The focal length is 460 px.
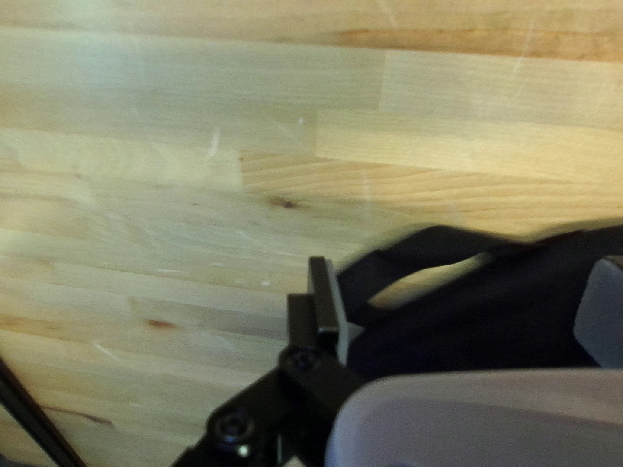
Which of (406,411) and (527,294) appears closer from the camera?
(406,411)

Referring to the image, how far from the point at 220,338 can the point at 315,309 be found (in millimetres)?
263

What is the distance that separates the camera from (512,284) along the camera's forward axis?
25.7 cm

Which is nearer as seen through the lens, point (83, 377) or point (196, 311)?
point (196, 311)

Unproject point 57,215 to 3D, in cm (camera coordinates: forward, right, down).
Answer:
(29.3, -17.1, -1.2)

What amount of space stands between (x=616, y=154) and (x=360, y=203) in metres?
0.117

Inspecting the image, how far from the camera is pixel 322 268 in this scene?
13.4 cm

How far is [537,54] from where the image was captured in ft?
0.635

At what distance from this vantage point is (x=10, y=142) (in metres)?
0.258

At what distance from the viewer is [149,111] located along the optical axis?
0.765 ft

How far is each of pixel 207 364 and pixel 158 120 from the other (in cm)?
23.7

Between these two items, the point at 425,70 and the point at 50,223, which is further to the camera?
the point at 50,223

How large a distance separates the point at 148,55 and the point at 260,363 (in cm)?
25.8

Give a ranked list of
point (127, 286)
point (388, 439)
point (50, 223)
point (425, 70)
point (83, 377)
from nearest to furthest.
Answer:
point (388, 439) → point (425, 70) → point (50, 223) → point (127, 286) → point (83, 377)

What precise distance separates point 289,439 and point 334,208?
0.171 metres

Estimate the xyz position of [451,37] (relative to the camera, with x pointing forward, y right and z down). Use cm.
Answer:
(19.3, 5.7, -8.0)

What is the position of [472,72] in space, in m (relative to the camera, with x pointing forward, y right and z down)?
(0.202, 0.068, -0.068)

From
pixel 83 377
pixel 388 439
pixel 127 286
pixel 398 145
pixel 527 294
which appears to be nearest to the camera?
pixel 388 439

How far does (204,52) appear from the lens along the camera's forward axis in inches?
8.25

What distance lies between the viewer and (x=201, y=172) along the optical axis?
0.255 meters

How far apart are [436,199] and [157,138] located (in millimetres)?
154

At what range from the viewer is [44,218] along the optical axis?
0.975 ft

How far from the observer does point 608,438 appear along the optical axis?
71mm
